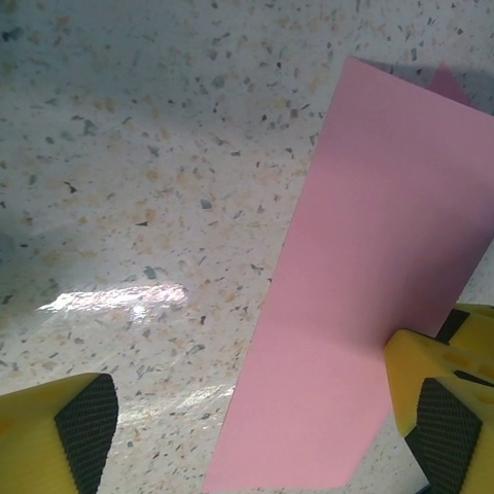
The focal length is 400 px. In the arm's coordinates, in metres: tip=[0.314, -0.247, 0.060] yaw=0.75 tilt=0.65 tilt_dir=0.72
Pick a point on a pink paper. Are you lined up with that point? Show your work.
Pink paper: at (418, 175)
Where the gripper would land, going straight down: (173, 295)
Offset right in the picture ≈ 0.100 m
Offset up in the picture ≈ 0.024 m
Picture right, in the arm's axes = (cos(yaw), sin(yaw)) = (cos(0.75), sin(0.75)) = (0.732, 0.682)
Picture up, in the arm's axes = (-sin(yaw), cos(yaw)) = (-0.682, 0.732)
Move = offset right × picture right + offset up × picture up = 0.100 × (0.732, 0.682) + 0.024 × (-0.682, 0.732) = (0.057, 0.086) m
Goal = tip + move = (0.314, -0.247) + (0.057, 0.086) = (0.371, -0.161) m
Distance to move = √(0.057² + 0.086²) = 0.103 m
Lined up (within 0.02 m)? 0.103 ≥ 0.02, so no
